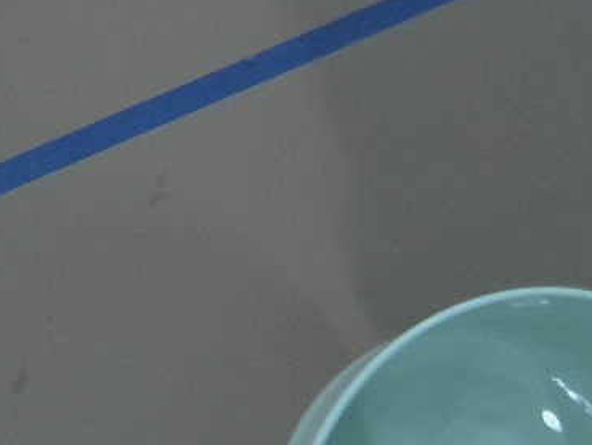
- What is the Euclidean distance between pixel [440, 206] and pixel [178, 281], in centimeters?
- That's roughly 10 centimeters.
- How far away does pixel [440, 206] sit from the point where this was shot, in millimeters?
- Roughly 276 millimeters.
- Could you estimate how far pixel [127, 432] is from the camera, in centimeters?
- Looks like 26 centimeters.
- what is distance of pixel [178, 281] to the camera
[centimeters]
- The camera is 26 centimeters from pixel [178, 281].
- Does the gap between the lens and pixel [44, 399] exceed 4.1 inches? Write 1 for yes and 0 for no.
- 1
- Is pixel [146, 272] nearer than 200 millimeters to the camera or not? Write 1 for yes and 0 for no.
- 0
